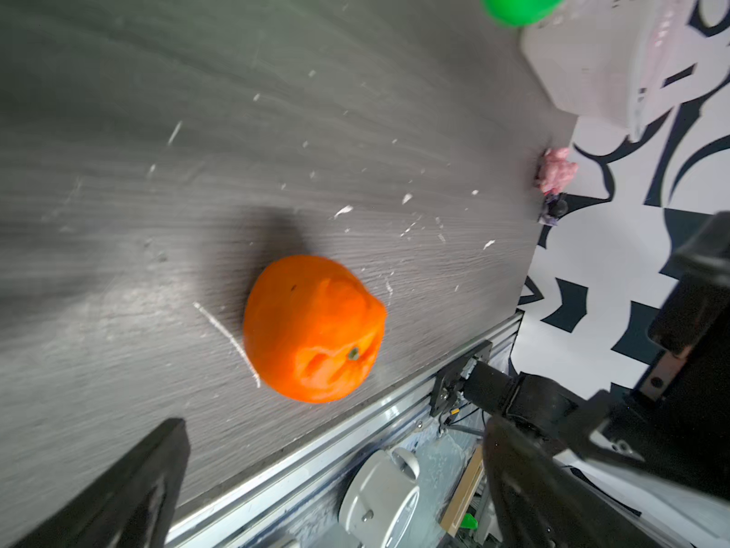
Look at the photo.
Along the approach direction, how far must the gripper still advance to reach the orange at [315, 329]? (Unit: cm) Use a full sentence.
For the fingertips to be even with the orange at [315, 329], the arm must advance 4.8 centimeters.
